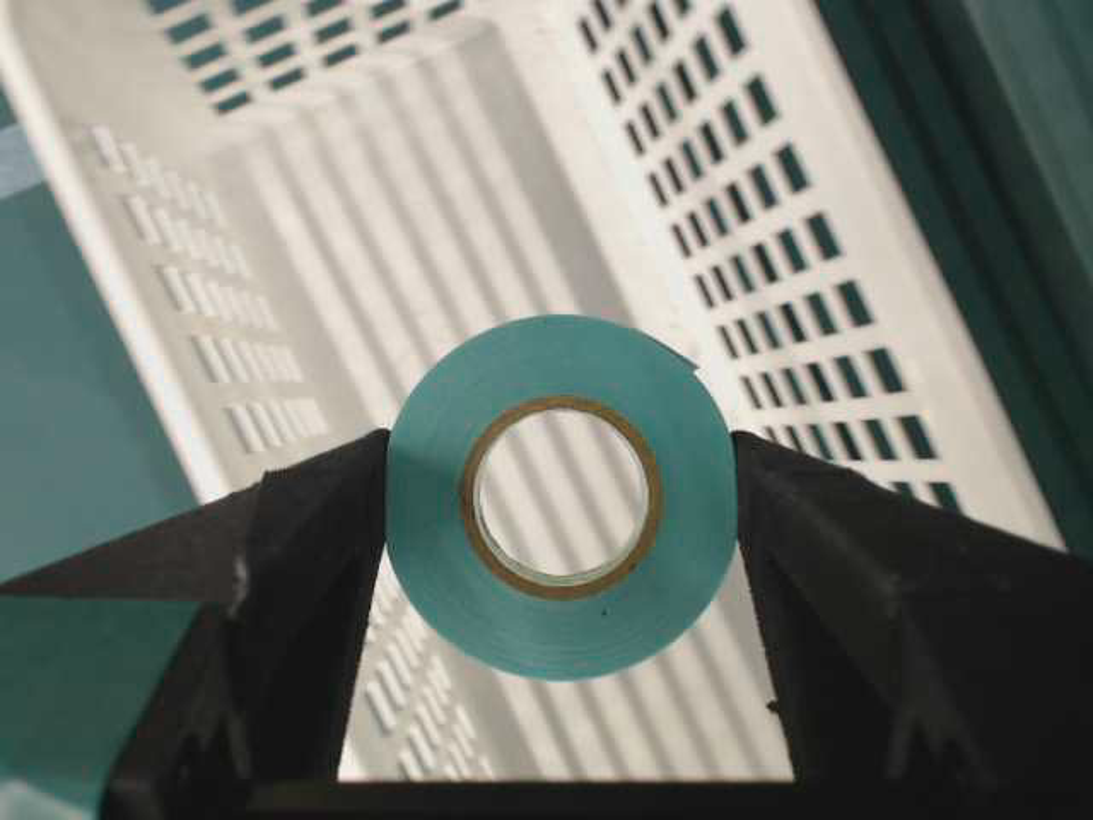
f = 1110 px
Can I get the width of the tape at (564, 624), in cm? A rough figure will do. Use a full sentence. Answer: The estimated width of the tape at (564, 624) is 5cm.
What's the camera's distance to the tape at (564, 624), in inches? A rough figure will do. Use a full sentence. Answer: In this image, the depth of the tape at (564, 624) is roughly 6in.
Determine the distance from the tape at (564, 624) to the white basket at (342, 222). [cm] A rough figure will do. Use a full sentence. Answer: The vector from the tape at (564, 624) to the white basket at (342, 222) has a length of 19cm.
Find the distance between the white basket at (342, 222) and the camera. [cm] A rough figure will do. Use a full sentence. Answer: The distance from the camera to the white basket at (342, 222) is 32cm.
